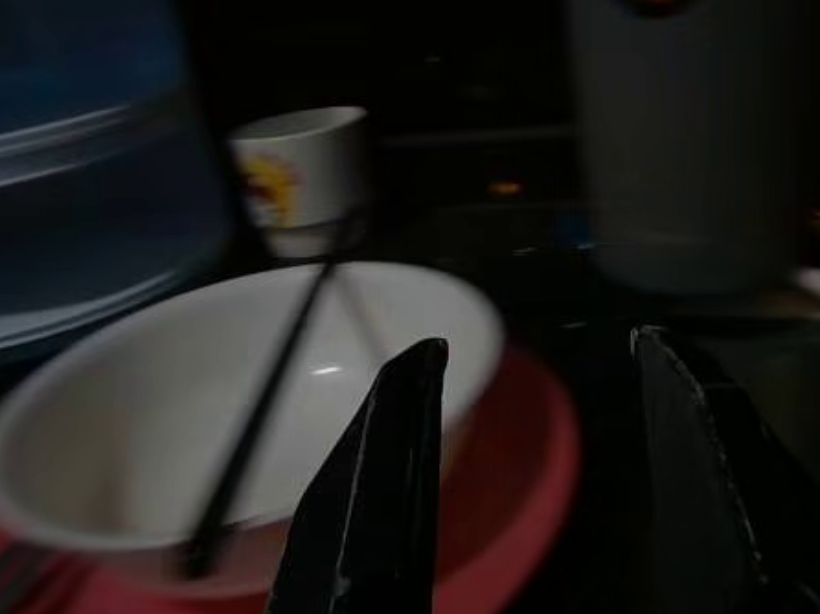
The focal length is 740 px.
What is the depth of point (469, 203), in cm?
51.9
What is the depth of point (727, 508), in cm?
7.1
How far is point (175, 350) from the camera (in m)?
0.277
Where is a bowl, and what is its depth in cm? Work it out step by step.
Pixel: (98, 460)
Opposite edges: (53, 547), (445, 274)
Size in the image = √((445 − 53)² + (547 − 274)²) = 478 px
True size ≈ 14.3 cm
Depth = focal length × true size / size in the image = 740 × 14.3 / 478 = 22.1 cm
